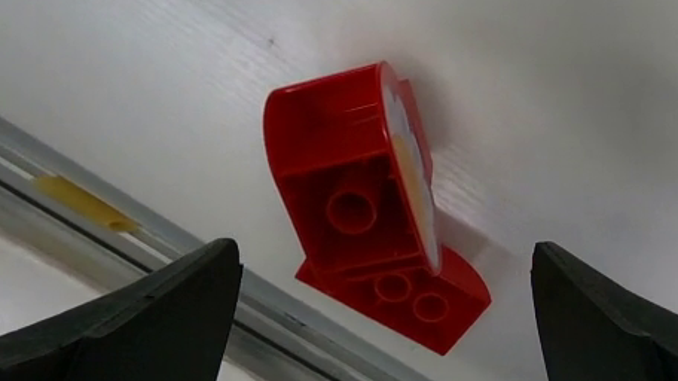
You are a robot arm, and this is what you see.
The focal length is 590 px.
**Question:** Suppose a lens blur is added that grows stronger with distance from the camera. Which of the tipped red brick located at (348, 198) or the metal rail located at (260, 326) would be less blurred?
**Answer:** the tipped red brick

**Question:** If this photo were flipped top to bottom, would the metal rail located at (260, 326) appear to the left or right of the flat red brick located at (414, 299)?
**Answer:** left

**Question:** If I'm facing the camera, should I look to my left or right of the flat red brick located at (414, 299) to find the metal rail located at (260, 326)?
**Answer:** right

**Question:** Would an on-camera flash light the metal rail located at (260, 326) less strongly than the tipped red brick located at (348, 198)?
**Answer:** yes

